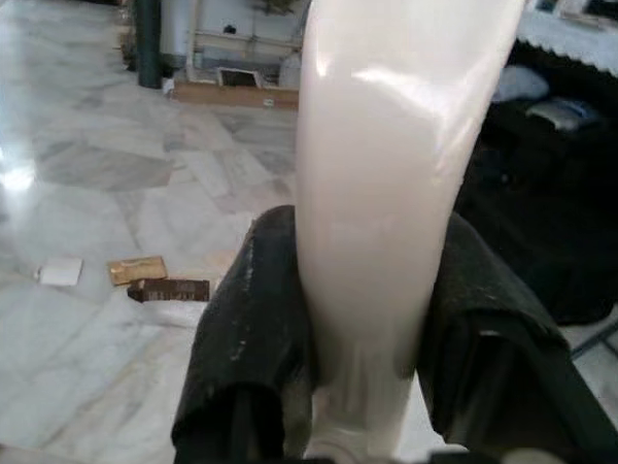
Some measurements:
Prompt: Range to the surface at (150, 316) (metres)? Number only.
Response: 1.010

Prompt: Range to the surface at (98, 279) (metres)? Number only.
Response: 1.071

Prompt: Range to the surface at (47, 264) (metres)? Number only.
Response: 1.077

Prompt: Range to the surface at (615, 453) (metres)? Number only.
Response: 0.072

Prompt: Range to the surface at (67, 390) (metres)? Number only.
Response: 0.840

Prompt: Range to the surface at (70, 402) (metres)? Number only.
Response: 0.824

